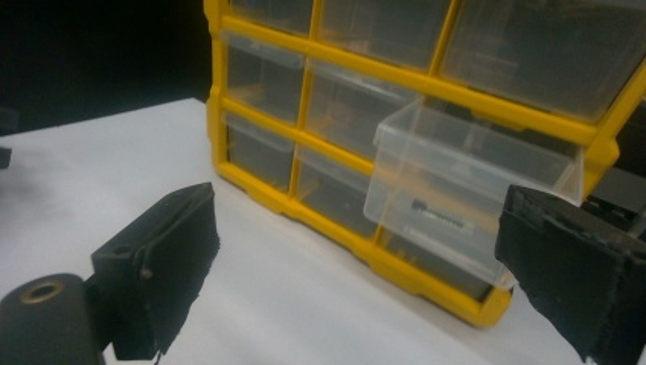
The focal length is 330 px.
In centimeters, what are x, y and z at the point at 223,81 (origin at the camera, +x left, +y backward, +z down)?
(12.1, -40.3, -12.3)

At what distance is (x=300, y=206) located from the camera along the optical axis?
0.41 meters

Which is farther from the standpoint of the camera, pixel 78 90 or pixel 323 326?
pixel 78 90

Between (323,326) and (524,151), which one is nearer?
(524,151)

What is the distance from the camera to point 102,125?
555 mm

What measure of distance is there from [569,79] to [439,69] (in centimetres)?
8.8

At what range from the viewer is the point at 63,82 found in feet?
1.71

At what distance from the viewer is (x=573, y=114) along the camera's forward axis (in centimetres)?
22.8

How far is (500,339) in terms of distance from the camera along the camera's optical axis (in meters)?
0.32

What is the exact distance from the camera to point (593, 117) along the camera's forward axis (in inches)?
8.76

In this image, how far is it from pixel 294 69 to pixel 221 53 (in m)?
0.10

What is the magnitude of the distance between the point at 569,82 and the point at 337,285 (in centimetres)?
26.5

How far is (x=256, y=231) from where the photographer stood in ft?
1.30

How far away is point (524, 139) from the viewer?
0.25 m

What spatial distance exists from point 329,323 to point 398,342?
65mm

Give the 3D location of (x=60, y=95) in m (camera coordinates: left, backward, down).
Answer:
(0.415, -0.521, -0.138)

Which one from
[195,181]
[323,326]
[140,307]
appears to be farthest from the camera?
[195,181]
